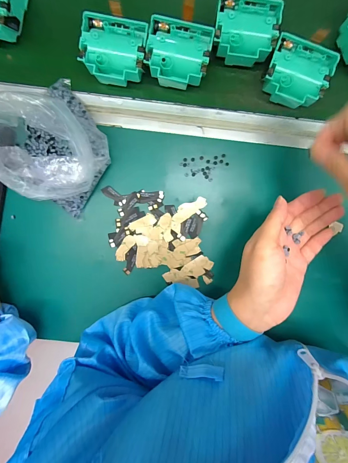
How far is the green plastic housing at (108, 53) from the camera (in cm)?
30.5
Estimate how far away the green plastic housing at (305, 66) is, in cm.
30.9
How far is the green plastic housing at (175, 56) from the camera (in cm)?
30.7
